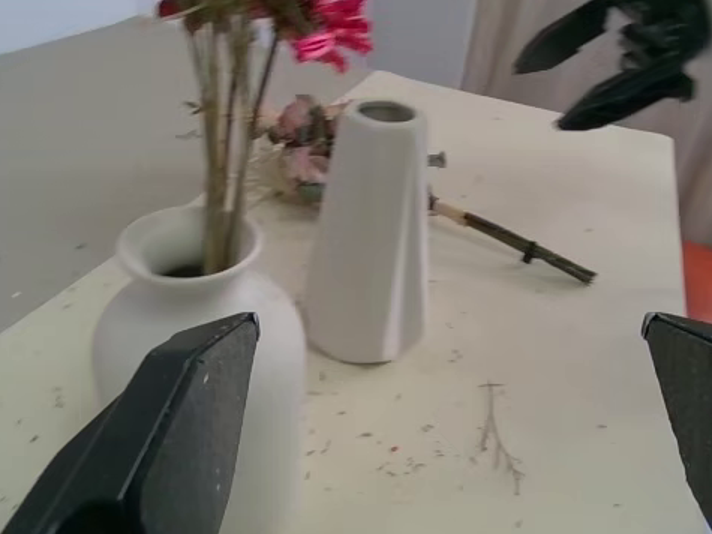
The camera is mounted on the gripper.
Q1. How far back from the lens is the spot at (595, 500) (cm)? Reply in plain English.
A1. 28.6 centimetres, roughly.

Q2. How far back from the lens is the spot at (275, 9) (cm)? Reply in plain English.
A2. 19.1 centimetres, roughly.

Q3. How far back from the lens is the spot at (297, 461) (cm)? Reply in plain English.
A3. 26.8 centimetres, roughly.

Q4. How far back from the lens is the spot at (201, 473) (cm)? Reply in plain English.
A4. 7.5 centimetres, roughly.

Q5. How far back from the lens is the spot at (65, 450) (cm)? Reply in plain English.
A5. 6.5 centimetres, roughly.

Q6. How far back from the lens is the spot at (152, 410) (cm)? Reply in plain English.
A6. 6.9 centimetres, roughly.

Q7. What's the distance from my viewpoint to the spot at (156, 399) (cm)? Reply in plain English.
A7. Approximately 7.0 centimetres.

